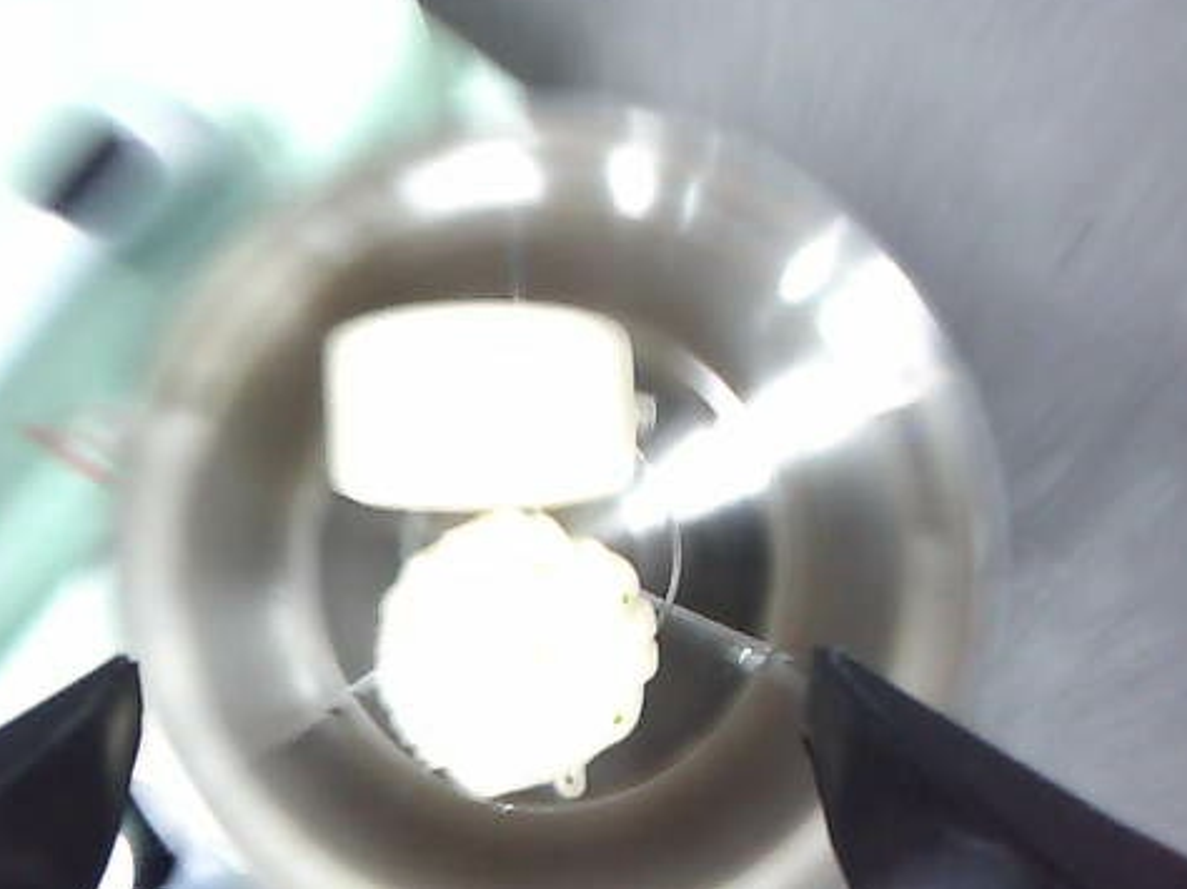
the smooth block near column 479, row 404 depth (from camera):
21.3 cm.
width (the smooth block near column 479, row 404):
4.1 cm.
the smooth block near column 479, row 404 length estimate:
6.3 cm.
